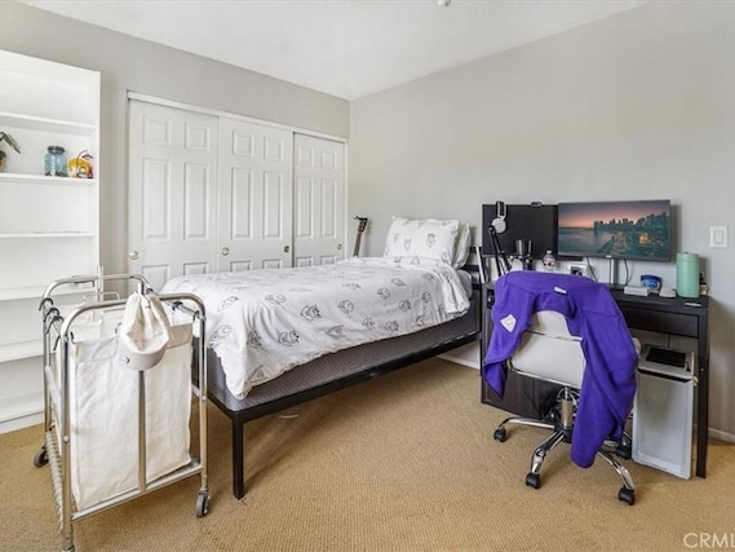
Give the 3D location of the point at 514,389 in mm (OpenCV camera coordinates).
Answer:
(956, 741, 2761)

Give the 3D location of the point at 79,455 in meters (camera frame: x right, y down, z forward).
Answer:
(-1.00, 0.63, 1.41)

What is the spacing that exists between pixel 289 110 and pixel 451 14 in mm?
1778

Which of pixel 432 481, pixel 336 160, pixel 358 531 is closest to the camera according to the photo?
pixel 358 531

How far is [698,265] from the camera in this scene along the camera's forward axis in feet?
7.81

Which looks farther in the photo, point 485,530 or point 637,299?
point 637,299

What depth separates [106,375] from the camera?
1.43 meters

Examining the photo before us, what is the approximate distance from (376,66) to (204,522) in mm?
3479

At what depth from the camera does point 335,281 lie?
2607 mm

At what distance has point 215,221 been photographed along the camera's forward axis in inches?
137

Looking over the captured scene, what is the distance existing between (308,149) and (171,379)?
312 cm

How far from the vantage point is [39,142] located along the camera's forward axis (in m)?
2.56

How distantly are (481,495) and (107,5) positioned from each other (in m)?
3.50

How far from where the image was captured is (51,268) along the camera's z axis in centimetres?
264

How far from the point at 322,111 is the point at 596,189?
267 centimetres

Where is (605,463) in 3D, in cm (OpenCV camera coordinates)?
(119, 94, 215)

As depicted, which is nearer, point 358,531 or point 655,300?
point 358,531

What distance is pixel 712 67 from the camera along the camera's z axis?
2.43 m

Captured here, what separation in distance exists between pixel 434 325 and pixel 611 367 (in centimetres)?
130

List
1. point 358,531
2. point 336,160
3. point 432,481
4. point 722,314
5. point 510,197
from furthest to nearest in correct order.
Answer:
1. point 336,160
2. point 510,197
3. point 722,314
4. point 432,481
5. point 358,531

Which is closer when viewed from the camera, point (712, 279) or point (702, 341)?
point (702, 341)

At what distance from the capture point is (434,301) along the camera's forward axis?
2953 mm

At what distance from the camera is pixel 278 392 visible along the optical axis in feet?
6.70
